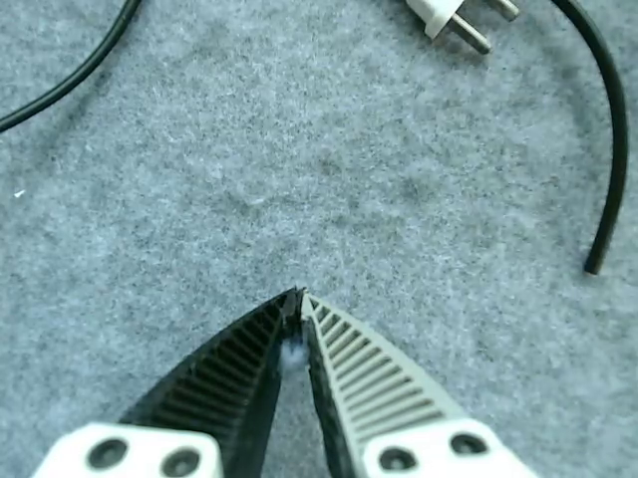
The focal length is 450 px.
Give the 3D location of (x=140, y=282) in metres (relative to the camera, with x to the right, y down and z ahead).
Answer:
(-0.053, 0.013, 0.135)

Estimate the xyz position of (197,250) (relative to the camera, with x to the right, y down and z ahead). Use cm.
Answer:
(-3.6, 0.3, 13.6)

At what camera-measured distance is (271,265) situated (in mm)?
136

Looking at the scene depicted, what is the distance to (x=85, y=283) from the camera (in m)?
0.136

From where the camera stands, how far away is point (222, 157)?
0.139 m

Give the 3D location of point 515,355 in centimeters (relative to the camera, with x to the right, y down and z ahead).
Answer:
(5.9, 3.4, 13.4)

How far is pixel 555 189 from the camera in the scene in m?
0.137

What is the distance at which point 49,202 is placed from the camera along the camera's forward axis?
13.8cm

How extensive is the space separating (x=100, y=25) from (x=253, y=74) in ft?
0.165

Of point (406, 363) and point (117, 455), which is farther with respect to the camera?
point (406, 363)

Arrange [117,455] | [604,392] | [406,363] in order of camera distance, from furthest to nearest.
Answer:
1. [604,392]
2. [406,363]
3. [117,455]

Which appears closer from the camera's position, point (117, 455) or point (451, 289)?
point (117, 455)

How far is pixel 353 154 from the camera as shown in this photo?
0.138 meters

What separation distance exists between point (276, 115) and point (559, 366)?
0.374 ft

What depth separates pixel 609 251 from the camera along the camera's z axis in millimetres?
135

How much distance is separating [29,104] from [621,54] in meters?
0.176

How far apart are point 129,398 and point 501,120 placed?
0.457 feet

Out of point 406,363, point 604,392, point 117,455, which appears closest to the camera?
point 117,455

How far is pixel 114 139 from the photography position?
0.139 meters

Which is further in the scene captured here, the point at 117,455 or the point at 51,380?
the point at 51,380

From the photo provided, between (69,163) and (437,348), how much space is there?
0.125 meters

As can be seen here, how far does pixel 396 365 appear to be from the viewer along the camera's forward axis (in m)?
0.098

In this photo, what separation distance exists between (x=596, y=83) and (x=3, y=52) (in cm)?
18.4
